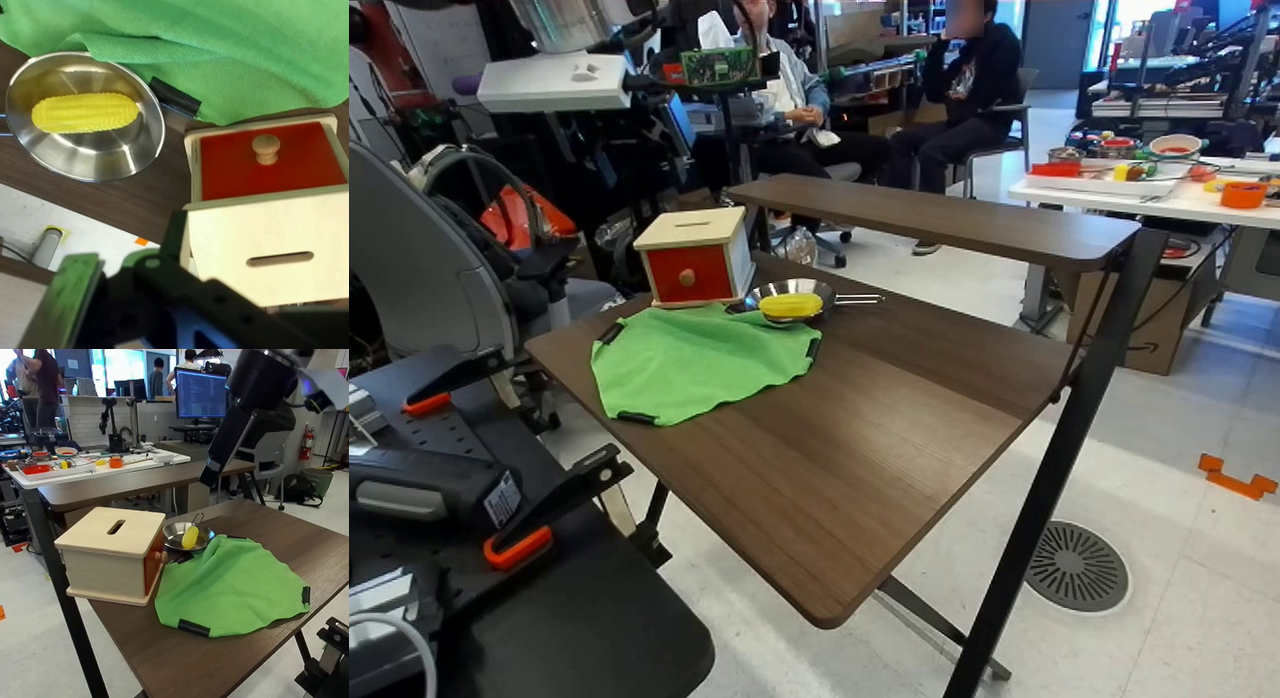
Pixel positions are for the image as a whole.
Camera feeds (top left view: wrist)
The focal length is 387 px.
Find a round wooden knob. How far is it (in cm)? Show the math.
Position in the image: (266, 150)
Edge pixels: (266, 134), (266, 164)
Size in the image = 164 - 134 = 30 px
Actual size ≈ 2.6 cm
Distance = focal length * actual size / size in the image = 387 * 2.6 / 30 = 33.5 cm
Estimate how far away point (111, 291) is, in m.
0.108
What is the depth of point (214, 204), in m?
0.321
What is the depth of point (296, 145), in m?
0.353
